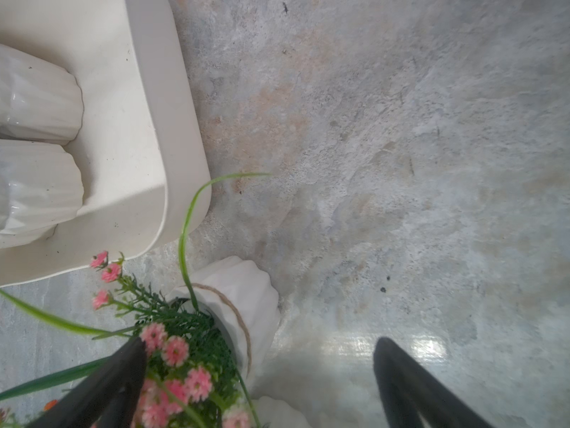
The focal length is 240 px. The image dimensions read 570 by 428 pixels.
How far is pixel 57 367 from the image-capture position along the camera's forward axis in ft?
1.03

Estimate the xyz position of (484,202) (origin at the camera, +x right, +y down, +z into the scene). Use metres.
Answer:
(0.119, -0.006, 0.156)

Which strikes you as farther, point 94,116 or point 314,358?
point 94,116

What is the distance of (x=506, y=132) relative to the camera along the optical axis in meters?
0.15

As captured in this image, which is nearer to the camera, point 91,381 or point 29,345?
point 91,381

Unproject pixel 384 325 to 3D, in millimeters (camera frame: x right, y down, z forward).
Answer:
(70, 74, 179)

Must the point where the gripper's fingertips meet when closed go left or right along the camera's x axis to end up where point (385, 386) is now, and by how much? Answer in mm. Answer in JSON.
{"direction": "right", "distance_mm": 46}

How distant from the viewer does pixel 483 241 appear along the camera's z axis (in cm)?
15.7

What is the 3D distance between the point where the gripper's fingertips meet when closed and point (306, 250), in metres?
0.10

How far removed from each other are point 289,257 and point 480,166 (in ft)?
0.44

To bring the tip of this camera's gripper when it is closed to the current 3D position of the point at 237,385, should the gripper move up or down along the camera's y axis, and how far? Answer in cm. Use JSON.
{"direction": "down", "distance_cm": 4.1}

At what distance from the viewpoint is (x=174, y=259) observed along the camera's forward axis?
23.1 centimetres

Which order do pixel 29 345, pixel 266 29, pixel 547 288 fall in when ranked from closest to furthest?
pixel 547 288, pixel 266 29, pixel 29 345

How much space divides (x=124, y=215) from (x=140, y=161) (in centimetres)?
5.9

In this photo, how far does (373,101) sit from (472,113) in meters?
0.06

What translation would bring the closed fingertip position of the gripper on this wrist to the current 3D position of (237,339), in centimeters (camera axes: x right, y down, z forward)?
(-2.0, 1.6, 4.1)

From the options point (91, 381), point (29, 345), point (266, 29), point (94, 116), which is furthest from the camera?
point (29, 345)

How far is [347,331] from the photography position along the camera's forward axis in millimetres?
187

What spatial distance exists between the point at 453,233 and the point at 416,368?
0.11 metres

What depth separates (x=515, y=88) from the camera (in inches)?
5.77

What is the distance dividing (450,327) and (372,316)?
0.151 feet

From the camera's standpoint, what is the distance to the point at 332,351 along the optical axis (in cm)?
19.2

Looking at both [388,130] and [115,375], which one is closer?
[115,375]

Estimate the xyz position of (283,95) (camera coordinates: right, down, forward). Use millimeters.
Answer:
(-2, -85, 185)

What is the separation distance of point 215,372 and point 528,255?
0.18 meters

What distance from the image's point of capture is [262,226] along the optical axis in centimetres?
20.1

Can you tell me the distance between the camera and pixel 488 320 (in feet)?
0.53
